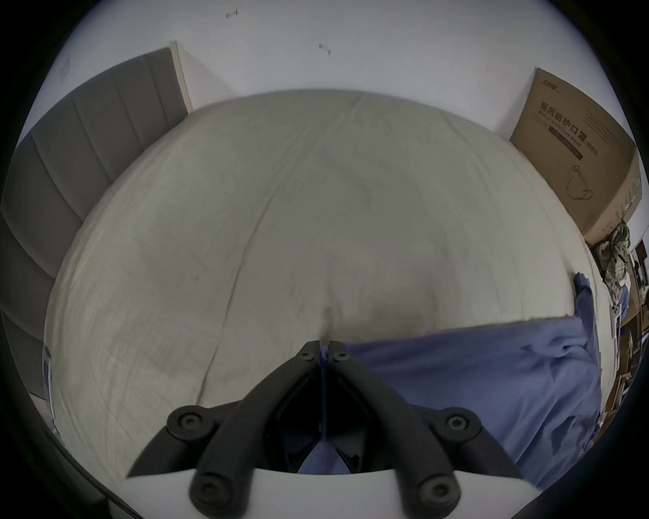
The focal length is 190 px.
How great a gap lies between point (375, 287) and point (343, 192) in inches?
4.18

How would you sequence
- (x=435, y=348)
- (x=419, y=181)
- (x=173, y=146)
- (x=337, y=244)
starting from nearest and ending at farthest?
(x=435, y=348), (x=337, y=244), (x=419, y=181), (x=173, y=146)

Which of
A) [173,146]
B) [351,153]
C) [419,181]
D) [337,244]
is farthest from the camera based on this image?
[173,146]

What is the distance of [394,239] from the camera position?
16.2 centimetres

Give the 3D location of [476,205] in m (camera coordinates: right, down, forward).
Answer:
(0.202, -0.073, 0.196)

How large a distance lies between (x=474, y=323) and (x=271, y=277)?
0.563 feet

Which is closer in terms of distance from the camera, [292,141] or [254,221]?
[254,221]

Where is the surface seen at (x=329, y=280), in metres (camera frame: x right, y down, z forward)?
(0.003, 0.015, 0.142)

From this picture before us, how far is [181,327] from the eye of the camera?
11.8 cm

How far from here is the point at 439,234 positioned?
167 millimetres

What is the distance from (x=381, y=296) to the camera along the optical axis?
136 millimetres

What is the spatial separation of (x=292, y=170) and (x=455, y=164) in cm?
26.9

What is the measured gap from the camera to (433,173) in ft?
0.731

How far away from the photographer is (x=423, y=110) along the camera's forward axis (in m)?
0.438

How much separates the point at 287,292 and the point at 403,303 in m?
0.086

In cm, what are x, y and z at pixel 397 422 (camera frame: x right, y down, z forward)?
(2.3, 5.2, 4.4)

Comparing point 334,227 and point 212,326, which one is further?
point 334,227

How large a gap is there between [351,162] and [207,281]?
21.2cm

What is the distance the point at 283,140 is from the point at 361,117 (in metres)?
0.194

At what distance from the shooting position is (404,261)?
5.94 inches

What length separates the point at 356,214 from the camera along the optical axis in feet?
0.576

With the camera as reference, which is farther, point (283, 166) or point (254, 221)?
point (283, 166)

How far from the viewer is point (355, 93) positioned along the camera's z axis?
1.614 feet
